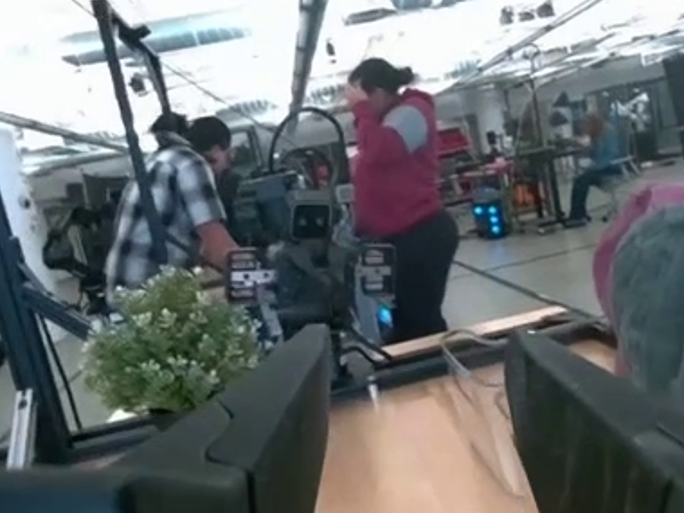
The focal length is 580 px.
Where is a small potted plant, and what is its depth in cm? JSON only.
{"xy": [162, 359], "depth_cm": 59.1}
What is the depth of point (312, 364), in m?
0.09
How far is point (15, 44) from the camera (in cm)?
424.6
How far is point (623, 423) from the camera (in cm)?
6.9
